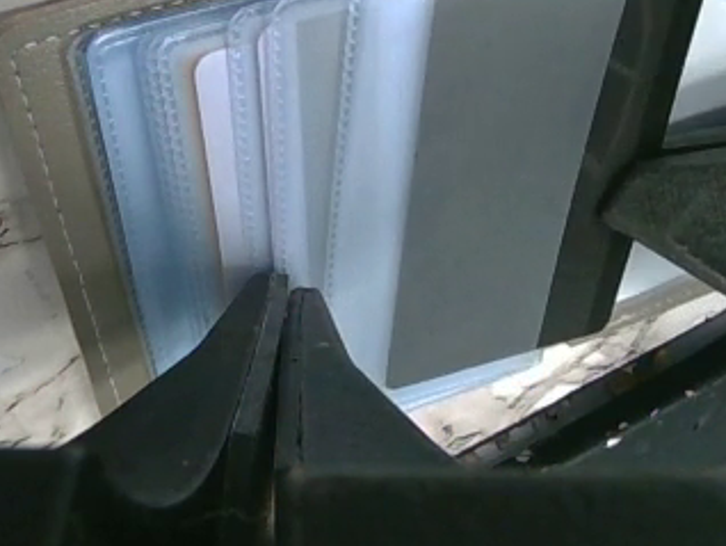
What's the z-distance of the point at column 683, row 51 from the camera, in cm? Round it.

16 cm.

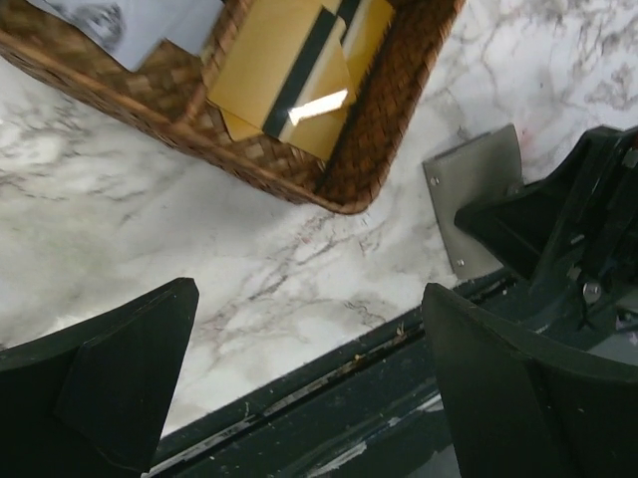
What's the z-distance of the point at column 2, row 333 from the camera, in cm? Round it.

21 cm.

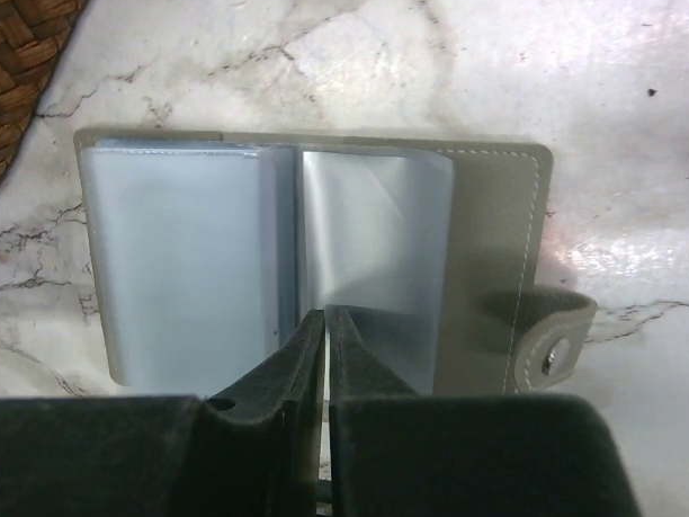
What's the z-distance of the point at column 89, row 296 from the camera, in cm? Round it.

19 cm.

